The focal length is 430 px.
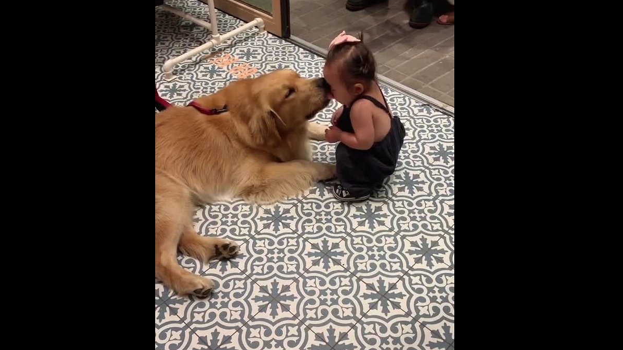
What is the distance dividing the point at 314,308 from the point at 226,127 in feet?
3.01

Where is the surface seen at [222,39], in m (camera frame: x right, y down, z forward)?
(-0.66, -1.00, 3.17)

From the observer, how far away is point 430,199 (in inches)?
79.8

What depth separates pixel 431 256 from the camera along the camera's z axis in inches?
70.1

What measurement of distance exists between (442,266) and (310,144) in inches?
37.5

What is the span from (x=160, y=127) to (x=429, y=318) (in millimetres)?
1407

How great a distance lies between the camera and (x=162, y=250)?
1.68 meters

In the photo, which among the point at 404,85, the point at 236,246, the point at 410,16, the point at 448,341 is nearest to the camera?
the point at 448,341

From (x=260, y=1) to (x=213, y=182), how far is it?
217cm

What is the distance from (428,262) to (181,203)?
106cm

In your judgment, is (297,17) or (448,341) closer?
(448,341)

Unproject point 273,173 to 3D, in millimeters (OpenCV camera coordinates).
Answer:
(-181, -7, 2029)

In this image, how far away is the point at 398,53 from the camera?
319 cm

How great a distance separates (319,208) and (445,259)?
597mm

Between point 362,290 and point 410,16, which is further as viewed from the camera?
point 410,16

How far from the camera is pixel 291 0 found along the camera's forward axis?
3.99 metres

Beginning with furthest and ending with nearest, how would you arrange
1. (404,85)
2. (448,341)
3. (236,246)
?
(404,85) → (236,246) → (448,341)

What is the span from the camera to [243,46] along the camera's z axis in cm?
325

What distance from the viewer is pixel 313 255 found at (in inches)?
70.9

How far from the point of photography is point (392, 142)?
6.48ft

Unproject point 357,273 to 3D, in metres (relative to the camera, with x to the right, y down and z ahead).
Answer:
(0.19, 0.40, 1.72)

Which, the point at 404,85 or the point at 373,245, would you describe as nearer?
the point at 373,245

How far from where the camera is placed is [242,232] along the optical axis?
6.30ft
